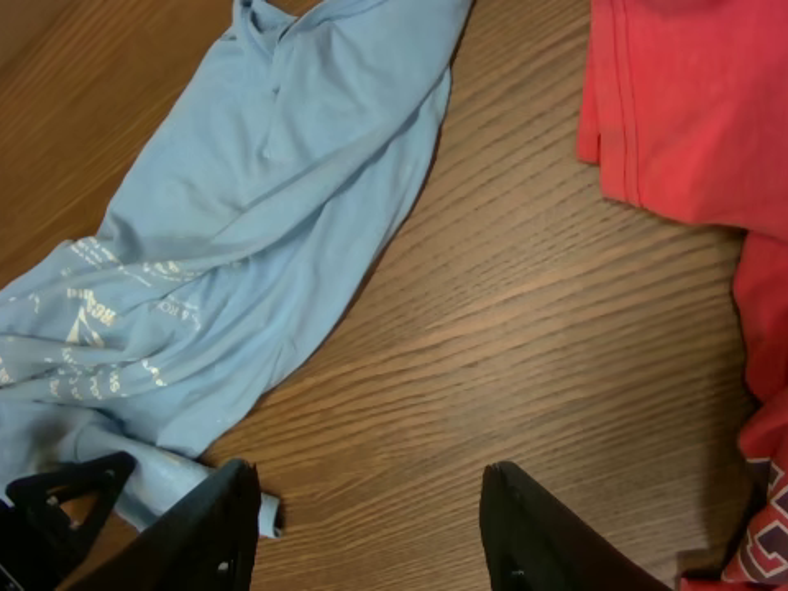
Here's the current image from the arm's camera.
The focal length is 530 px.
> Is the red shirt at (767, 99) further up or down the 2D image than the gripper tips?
Up
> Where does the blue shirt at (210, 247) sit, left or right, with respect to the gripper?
Left
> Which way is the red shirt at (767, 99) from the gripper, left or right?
Right
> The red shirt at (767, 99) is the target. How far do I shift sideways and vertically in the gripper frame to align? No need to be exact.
Right: 18 centimeters / up: 5 centimeters
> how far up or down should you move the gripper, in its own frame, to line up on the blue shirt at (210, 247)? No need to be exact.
Down: 5 centimeters
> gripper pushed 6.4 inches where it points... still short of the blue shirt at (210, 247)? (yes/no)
Yes
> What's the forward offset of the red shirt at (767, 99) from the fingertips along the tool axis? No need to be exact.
~19 centimeters
